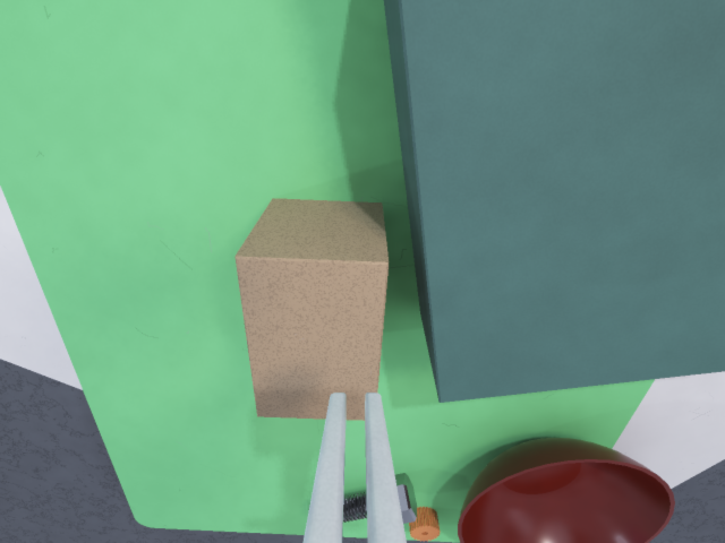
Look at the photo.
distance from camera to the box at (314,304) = 15.8 cm
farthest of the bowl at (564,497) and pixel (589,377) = The bowl at (564,497)
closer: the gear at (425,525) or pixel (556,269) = Pixel (556,269)
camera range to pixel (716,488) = 138.5 cm
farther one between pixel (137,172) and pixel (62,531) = Pixel (62,531)
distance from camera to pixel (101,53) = 17.6 cm
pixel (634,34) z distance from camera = 10.7 cm
